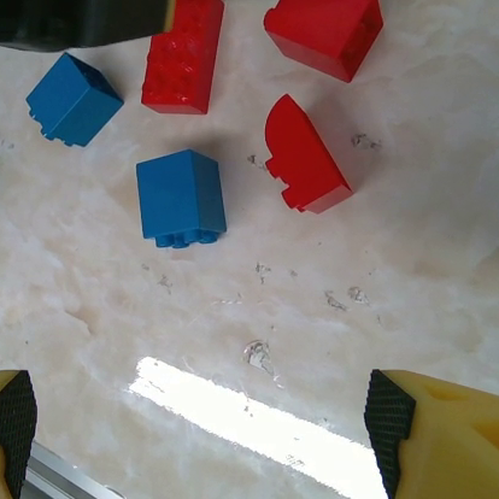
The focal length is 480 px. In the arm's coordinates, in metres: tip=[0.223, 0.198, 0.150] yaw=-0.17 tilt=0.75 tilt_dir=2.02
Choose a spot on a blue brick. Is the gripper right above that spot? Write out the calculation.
Blue brick: at (74, 100)
Spot straight below the gripper: (343, 329)
Gap right in the picture: about -0.133 m
Gap up in the picture: about 0.120 m
Picture right, in the arm's axes = (cos(yaw), sin(yaw)) = (cos(-0.17), sin(-0.17)) = (0.986, -0.169)
Picture up, in the arm's axes = (-sin(yaw), cos(yaw)) = (0.169, 0.986)
Move = gap right * picture right + gap up * picture up = -0.133 * (0.986, -0.169) + 0.120 * (0.169, 0.986) = (-0.111, 0.141) m
Goal = tip + move = (0.223, 0.198) + (-0.111, 0.141) = (0.112, 0.339) m
Length of the move = sqrt((-0.111)^2 + 0.141^2) = 0.179 m
Lined up (within 0.02 m)? 0.179 >= 0.02, so no
